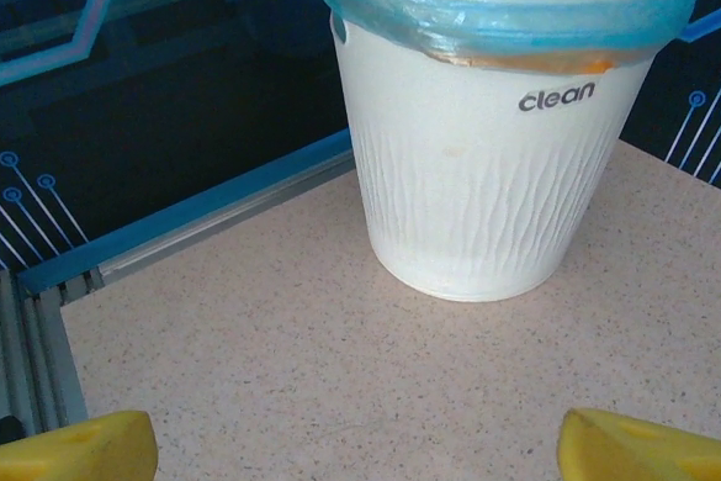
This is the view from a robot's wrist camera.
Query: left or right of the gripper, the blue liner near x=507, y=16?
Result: Right.
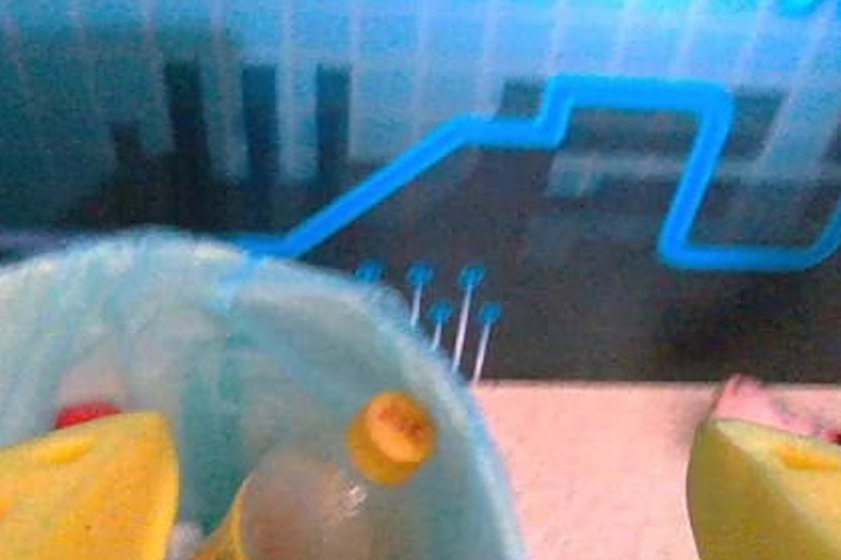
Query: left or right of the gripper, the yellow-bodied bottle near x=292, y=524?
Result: Left.
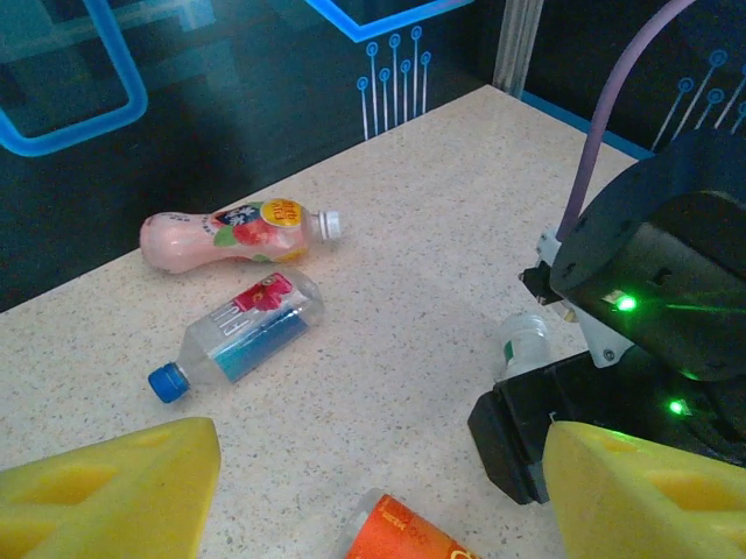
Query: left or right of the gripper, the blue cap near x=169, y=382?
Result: Left.
